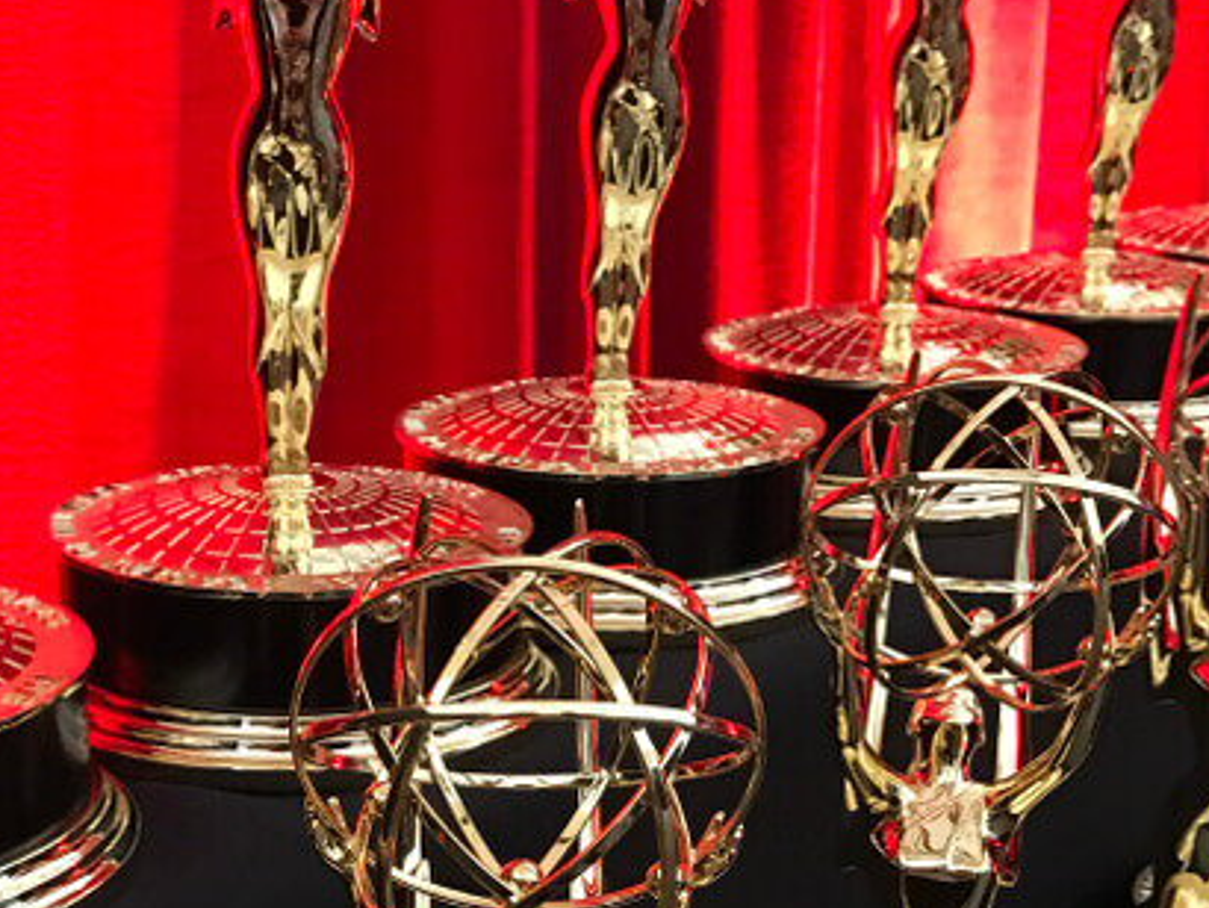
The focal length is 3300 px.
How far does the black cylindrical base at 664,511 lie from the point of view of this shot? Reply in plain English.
The black cylindrical base at 664,511 sits about 105.5 cm away.

